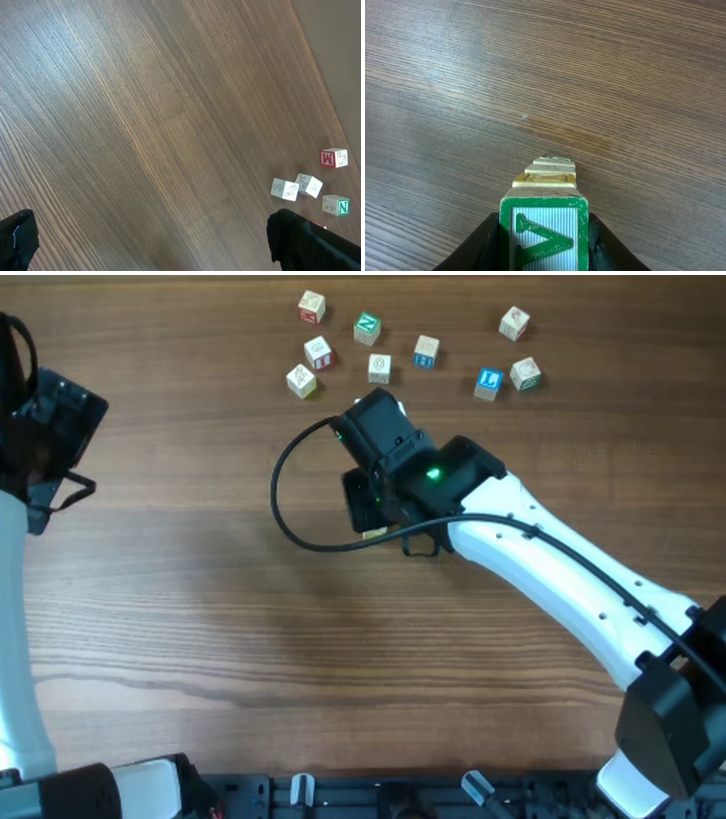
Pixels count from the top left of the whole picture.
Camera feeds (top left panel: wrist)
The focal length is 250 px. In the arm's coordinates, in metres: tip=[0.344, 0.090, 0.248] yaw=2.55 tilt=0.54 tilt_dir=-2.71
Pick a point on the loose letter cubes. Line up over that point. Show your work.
Loose letter cubes: at (307, 187)
Going straight down, the gripper lands at: (101, 158)
Offset right in the image ≈ 0.347 m
Offset up in the image ≈ -0.052 m
Image right, in the arm's axes = (cos(yaw), sin(yaw)) = (cos(2.55), sin(2.55)) = (-0.830, 0.558)
Image up, in the arm's axes = (-sin(yaw), cos(yaw)) = (-0.558, -0.830)
Move = offset right × image right + offset up × image up = 0.347 × (-0.830, 0.558) + (-0.052) × (-0.558, -0.830) = (-0.259, 0.237) m
Target = tip + move = (0.344, 0.090) + (-0.259, 0.237) = (0.085, 0.327) m
Length of the move = √((-0.259)² + 0.237²) = 0.351 m
Lined up already (within 0.02 m)? 0.351 ≥ 0.02, so no
